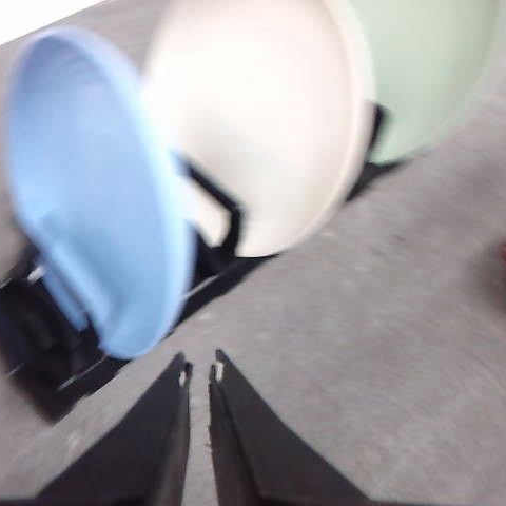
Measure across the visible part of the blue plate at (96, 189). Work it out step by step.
Real size ≈ 18.8 cm
Edge pixels: (33, 38), (161, 338)
Size in the image = √((161 - 33)² + (338 - 38)²) = 326 px
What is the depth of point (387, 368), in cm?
33.0
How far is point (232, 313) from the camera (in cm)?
36.8
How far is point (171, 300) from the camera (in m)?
0.25
